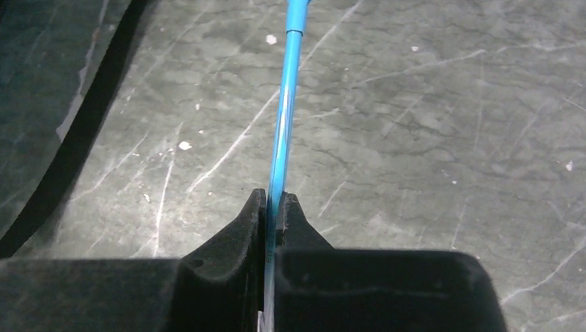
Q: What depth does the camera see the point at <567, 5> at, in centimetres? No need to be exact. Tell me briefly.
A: 23 cm.
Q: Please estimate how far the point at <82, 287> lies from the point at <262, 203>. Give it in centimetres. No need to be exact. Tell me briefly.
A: Best guess: 10 cm.
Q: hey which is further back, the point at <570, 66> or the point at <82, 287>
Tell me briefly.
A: That would be the point at <570, 66>.
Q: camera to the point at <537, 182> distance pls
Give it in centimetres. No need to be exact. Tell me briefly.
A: Depth: 24 cm.
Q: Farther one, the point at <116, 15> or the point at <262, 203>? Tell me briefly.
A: It would be the point at <116, 15>.
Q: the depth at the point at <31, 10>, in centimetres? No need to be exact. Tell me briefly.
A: About 24 cm.
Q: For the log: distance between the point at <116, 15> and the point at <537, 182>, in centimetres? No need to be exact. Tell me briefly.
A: Best guess: 31 cm.
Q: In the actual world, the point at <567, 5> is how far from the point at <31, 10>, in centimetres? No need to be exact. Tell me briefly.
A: I'd say 37 cm.
